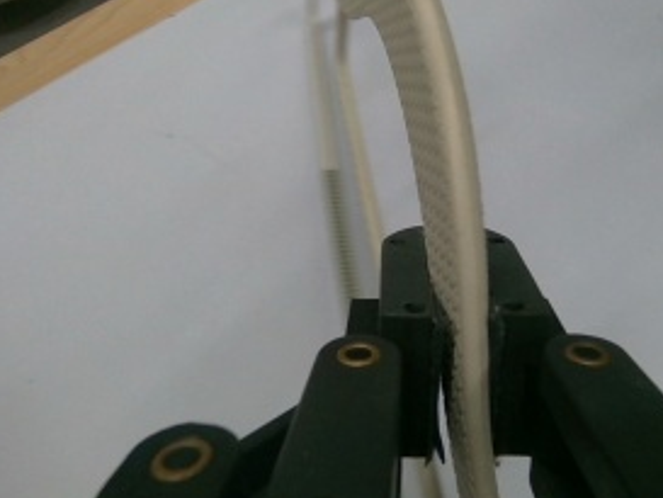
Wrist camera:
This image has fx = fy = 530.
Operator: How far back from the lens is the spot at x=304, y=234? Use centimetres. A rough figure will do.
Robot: 23 cm
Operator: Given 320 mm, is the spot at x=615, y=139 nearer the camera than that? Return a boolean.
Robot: true
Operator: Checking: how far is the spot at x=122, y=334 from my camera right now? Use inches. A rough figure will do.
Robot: 9 in
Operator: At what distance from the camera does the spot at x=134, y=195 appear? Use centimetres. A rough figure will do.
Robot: 27 cm
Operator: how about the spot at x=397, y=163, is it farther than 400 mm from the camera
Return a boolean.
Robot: false
